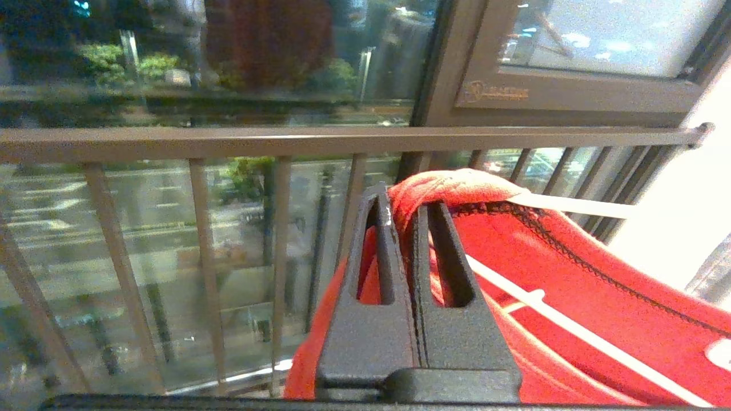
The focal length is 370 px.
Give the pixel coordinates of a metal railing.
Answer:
(342, 137)

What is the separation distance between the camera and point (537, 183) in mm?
858
